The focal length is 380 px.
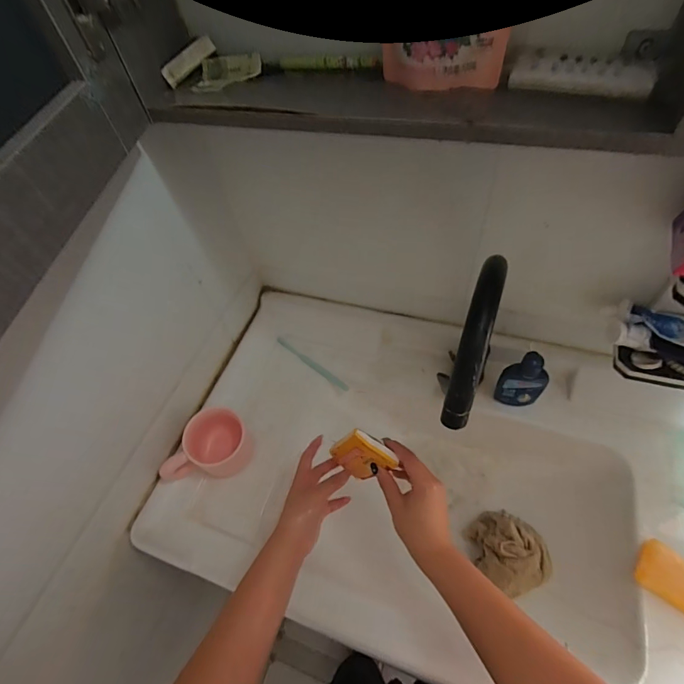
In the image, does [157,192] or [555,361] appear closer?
[157,192]

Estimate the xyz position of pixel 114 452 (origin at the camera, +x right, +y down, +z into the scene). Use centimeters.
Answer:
(-29.1, 14.1, 48.8)

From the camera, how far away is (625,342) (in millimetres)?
454

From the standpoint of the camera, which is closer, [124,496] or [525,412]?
[124,496]

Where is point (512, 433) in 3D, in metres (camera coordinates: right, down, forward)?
(0.287, 0.154, 0.642)

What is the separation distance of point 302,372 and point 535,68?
1.727 feet

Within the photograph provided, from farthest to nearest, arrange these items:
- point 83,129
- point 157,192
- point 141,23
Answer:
point 157,192, point 141,23, point 83,129

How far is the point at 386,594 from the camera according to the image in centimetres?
52.5

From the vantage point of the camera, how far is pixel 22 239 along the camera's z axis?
0.245 m

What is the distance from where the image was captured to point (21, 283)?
24.5 cm

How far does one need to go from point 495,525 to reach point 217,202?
0.631 meters

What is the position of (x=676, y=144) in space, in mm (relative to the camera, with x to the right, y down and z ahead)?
(229, -135, 261)

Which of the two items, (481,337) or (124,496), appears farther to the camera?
(124,496)

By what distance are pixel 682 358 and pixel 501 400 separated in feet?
0.740

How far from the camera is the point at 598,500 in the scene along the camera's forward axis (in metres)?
0.547

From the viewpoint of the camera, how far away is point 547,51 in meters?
0.315

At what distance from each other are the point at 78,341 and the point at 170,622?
55.8cm

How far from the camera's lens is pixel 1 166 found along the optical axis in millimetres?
235

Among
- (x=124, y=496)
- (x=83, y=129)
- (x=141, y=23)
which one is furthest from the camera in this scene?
(x=124, y=496)

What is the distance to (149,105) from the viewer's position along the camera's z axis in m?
0.387

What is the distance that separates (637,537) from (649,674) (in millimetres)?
142

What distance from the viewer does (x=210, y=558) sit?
0.515m

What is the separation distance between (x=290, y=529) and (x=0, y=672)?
0.331 metres
